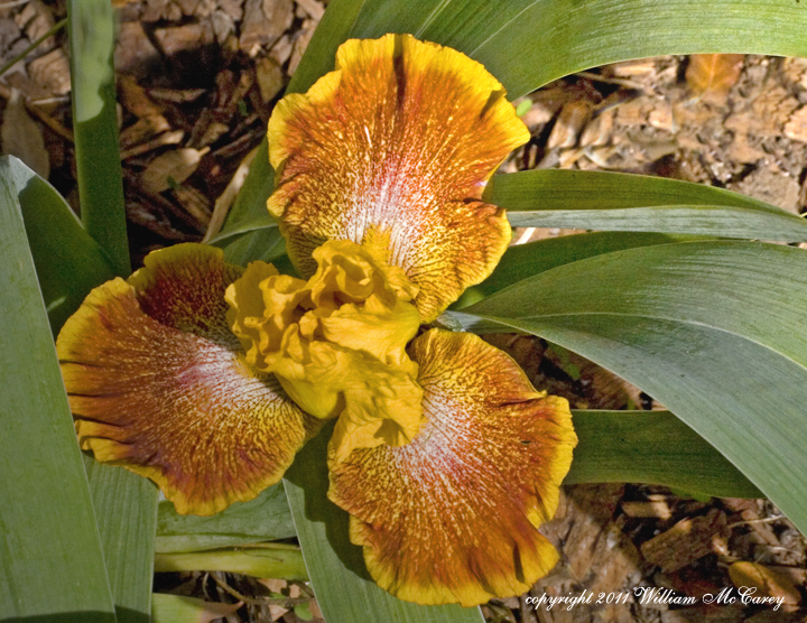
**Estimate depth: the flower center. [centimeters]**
16.3 cm.

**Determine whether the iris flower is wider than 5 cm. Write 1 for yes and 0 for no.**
1

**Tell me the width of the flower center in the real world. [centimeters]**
4.3 cm.

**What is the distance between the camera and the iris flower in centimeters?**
16.3 cm.

